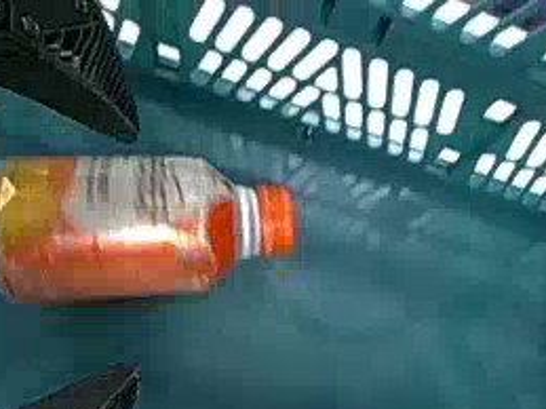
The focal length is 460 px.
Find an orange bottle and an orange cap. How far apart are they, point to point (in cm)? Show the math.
Orange bottle: pixel (102, 226), depth: about 17.2 cm
Orange cap: pixel (279, 243), depth: about 20.2 cm
Offset across the image: about 6.5 cm
Depth offset = 20.2 - 17.2 = 3.0 cm
Total distance = sqrt(offset across the image^2 + depth offset^2) = sqrt(6.5^2 + 3.0^2) = 7.2 cm
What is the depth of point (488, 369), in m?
0.28
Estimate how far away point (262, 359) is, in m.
0.25
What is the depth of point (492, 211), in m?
0.31
